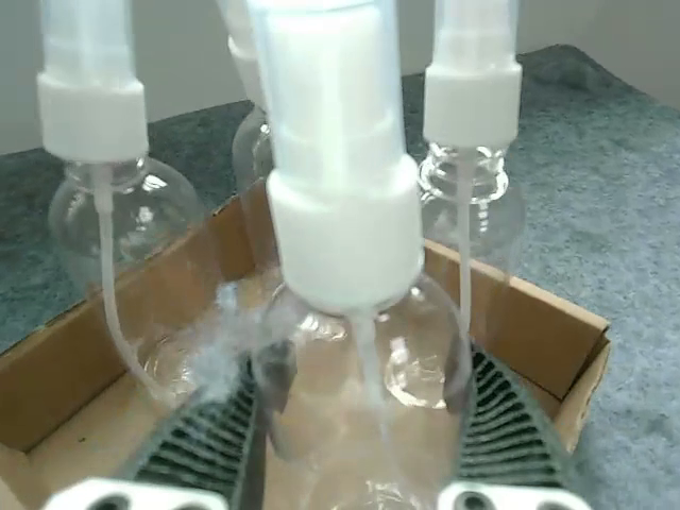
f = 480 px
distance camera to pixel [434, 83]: 114mm
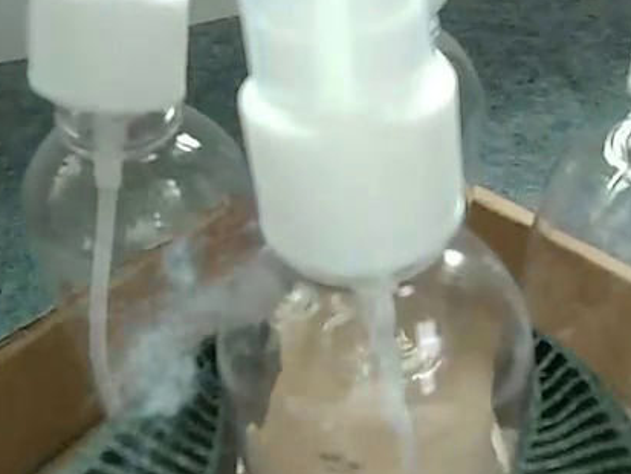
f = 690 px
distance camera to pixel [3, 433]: 167mm
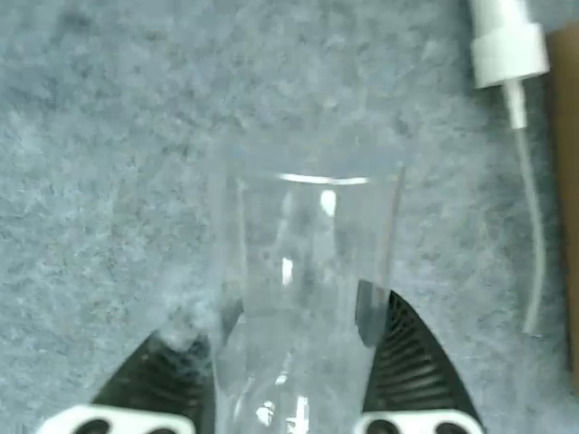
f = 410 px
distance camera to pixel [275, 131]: 165mm
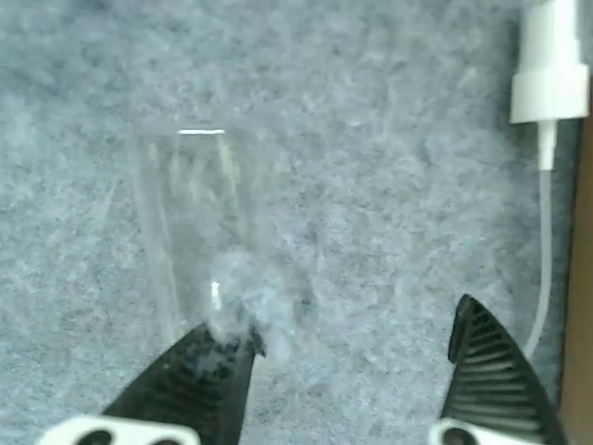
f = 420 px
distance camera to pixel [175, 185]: 163mm
